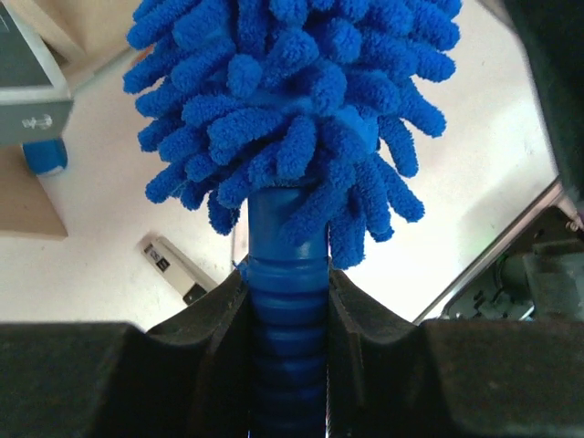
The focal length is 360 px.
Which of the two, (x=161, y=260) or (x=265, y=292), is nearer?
(x=265, y=292)

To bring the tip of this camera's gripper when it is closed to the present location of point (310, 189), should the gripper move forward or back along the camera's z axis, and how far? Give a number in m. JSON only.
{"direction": "back", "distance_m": 0.045}

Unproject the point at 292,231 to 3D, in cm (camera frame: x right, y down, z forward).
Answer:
(0.0, 0.4, 10.0)

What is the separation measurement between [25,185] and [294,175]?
19.01 inches

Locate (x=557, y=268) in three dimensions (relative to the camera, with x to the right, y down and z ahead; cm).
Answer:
(24.4, 4.6, 32.5)

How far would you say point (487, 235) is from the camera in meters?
0.457

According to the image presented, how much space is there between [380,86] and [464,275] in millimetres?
428

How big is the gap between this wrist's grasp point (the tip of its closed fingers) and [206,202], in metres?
0.340

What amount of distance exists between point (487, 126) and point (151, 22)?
484 mm

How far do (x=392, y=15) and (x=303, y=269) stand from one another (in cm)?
7.2

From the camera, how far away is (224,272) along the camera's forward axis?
0.457 m

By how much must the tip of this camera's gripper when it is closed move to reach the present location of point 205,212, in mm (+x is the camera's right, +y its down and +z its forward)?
(-111, -26, 317)

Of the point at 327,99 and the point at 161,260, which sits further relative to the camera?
the point at 161,260

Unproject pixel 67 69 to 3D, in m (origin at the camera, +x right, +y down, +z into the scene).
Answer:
(-0.144, -0.095, 0.227)

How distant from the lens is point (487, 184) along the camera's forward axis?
46.3 centimetres

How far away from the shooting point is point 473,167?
1.528 ft

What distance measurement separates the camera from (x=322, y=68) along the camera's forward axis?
0.089 metres

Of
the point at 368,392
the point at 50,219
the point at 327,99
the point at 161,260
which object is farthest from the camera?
the point at 50,219

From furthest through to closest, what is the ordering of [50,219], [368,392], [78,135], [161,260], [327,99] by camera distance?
[78,135] → [50,219] → [161,260] → [327,99] → [368,392]

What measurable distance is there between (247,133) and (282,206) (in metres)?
0.024

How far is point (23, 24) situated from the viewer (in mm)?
190

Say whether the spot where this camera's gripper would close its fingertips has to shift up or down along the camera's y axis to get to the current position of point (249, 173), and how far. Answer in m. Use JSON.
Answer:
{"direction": "up", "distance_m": 0.030}

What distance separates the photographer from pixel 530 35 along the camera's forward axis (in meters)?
0.110

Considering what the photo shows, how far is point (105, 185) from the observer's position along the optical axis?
471 mm

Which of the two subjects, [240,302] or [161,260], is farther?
[161,260]

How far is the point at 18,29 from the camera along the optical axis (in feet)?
0.631

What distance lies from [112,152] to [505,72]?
0.538 meters
